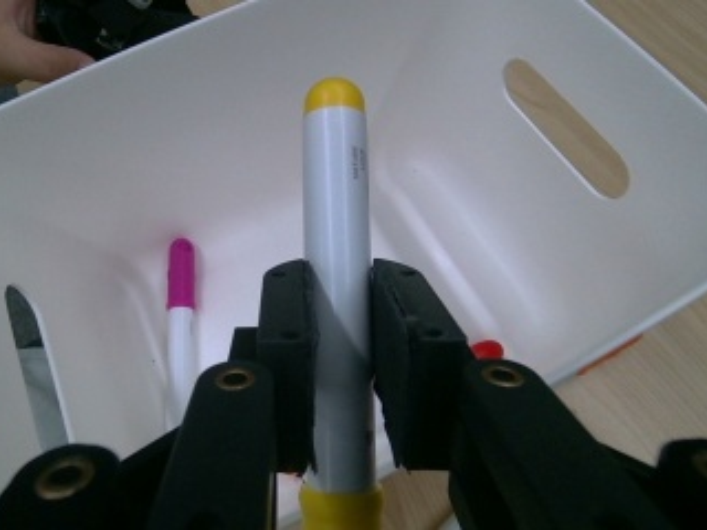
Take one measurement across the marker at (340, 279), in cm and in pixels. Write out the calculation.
Actual span ≈ 9.3 cm
Edges: (340, 78), (340, 497)
Apparent span = 497 − 78 = 419 px
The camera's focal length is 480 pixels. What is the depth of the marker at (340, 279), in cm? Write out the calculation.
Distance from the camera = focal length × actual span / apparent span = 480 × 9.3 / 419 = 10.7 cm
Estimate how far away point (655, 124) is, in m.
0.174
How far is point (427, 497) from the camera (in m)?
0.247
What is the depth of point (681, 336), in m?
0.273
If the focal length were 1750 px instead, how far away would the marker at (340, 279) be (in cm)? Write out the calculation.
Distance from the camera = focal length × actual span / apparent span = 1750 × 9.3 / 419 = 38.8 cm
